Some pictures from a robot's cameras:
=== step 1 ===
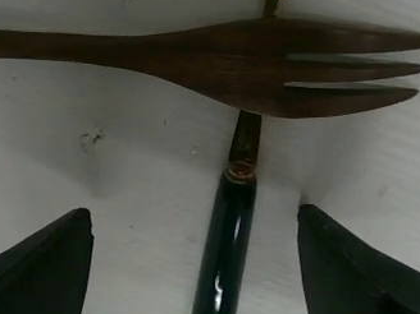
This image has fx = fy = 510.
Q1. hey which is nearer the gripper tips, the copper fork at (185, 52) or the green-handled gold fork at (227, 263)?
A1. the green-handled gold fork

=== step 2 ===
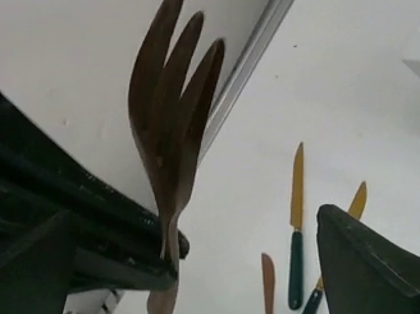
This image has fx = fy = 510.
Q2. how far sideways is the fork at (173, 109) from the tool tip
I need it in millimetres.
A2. 3 mm left

